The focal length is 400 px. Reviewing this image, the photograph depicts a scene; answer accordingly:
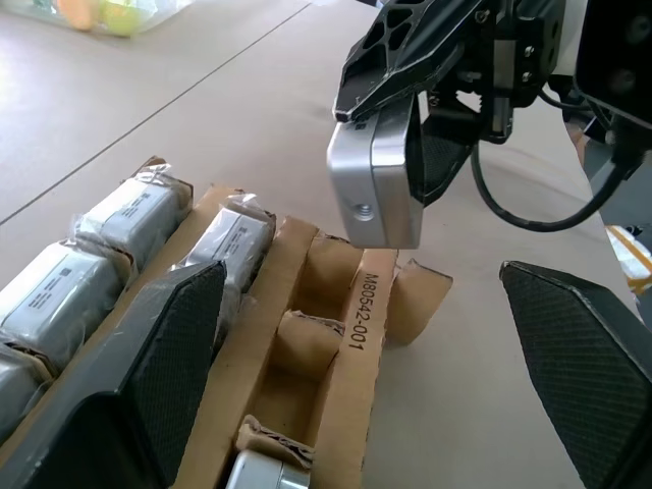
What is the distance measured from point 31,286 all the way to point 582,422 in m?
0.164

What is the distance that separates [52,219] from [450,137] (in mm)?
213

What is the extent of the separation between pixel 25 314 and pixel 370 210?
11.8 cm

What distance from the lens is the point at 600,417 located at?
6.6cm

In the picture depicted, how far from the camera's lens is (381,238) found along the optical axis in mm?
129

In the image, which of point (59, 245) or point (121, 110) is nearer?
point (59, 245)

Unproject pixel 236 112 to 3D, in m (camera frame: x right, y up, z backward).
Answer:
(-0.077, 0.114, -0.342)

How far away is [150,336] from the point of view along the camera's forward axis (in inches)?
2.53

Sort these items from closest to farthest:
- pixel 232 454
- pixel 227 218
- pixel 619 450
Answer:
pixel 619 450 < pixel 232 454 < pixel 227 218

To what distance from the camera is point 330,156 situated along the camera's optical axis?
114 mm

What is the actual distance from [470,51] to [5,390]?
0.621 feet

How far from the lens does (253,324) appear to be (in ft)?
0.529

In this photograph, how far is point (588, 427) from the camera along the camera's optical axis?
6.9 cm

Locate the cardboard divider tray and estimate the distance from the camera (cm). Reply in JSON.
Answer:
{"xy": [357, 336], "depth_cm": 16.9}

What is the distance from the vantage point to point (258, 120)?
341 mm

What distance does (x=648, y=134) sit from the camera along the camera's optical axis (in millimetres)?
137

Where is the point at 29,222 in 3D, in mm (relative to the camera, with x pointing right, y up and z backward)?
(-162, 12, -214)

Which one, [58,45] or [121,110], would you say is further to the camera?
[58,45]
